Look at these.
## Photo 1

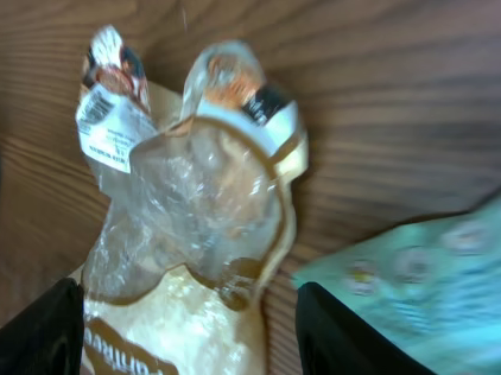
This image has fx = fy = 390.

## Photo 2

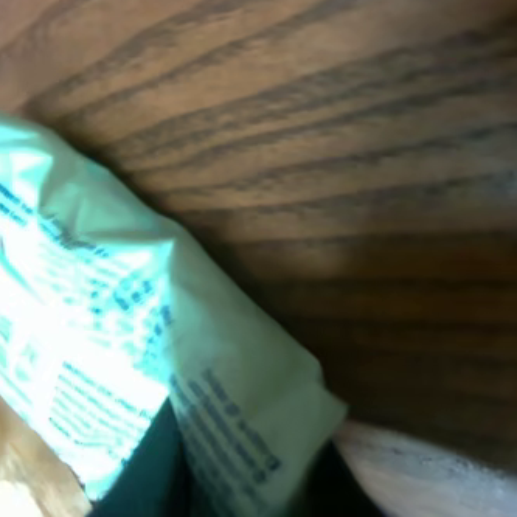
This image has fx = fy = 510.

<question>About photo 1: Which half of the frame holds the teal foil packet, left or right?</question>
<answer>Right.</answer>
